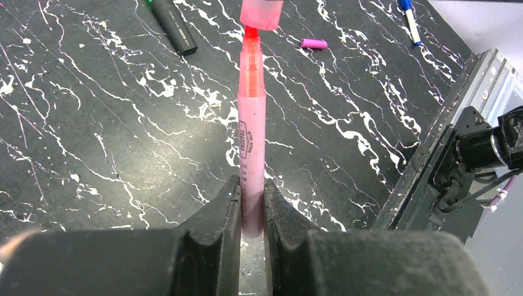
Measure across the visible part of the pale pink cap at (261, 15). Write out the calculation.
Actual size: about 1.2 cm
Edge pixels: (240, 15), (280, 15)
Apparent size = 280 - 240 = 40 px
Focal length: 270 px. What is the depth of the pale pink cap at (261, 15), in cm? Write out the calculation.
Depth = focal length * actual size / apparent size = 270 * 1.2 / 40 = 8.1 cm
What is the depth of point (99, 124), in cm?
28.0
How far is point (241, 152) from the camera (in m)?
0.110
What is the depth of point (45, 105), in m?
0.267
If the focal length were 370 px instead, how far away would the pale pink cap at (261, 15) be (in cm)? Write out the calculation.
Depth = focal length * actual size / apparent size = 370 * 1.2 / 40 = 11.1 cm
